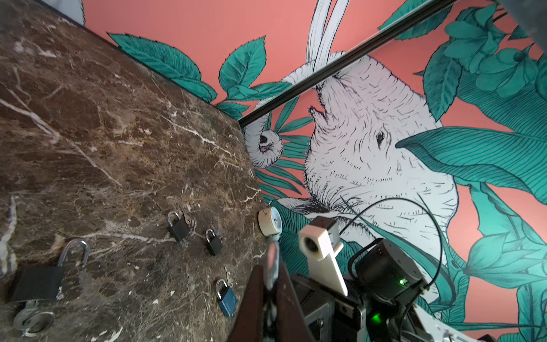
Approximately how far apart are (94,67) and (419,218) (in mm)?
904

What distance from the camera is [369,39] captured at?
72.0 cm

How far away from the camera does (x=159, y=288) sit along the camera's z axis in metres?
0.291

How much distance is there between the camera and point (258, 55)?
1.988 ft

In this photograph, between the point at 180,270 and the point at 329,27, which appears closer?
the point at 180,270

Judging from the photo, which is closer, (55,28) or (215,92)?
(55,28)

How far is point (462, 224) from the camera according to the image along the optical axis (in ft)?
1.901

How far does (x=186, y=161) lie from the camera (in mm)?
450

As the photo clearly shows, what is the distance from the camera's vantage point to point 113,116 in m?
0.332

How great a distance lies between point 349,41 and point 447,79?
0.339m

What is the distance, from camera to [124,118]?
348 mm

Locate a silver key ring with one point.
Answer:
(32, 319)

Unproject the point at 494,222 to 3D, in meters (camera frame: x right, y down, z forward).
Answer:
(0.652, 0.155, 0.552)

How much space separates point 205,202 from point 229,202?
0.321ft

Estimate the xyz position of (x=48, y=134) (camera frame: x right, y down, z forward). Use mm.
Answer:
(-278, -35, 243)

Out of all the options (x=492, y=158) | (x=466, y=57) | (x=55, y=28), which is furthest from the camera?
(x=466, y=57)

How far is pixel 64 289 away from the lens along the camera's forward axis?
206 millimetres

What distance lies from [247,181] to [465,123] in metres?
0.718
